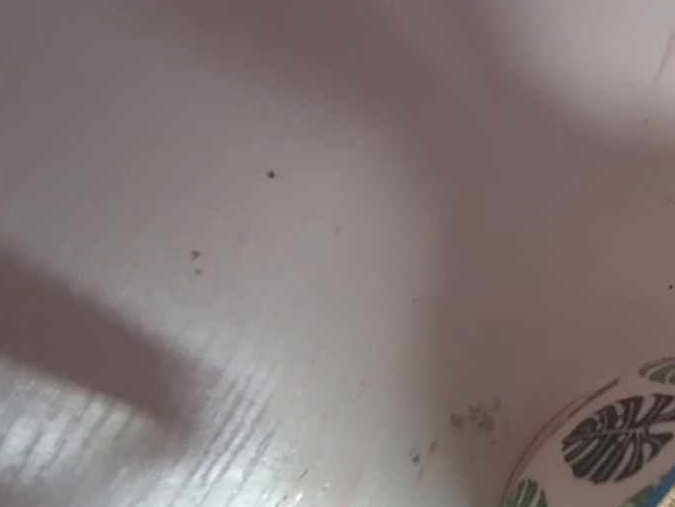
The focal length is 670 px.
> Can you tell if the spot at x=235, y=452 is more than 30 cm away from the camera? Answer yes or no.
no
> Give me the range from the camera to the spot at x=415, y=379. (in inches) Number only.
5.2
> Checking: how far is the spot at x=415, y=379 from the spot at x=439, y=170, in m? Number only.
0.038
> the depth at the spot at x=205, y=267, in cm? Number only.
11.2
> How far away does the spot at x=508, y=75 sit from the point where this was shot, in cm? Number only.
11.9
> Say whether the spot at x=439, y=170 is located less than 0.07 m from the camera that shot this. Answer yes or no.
no
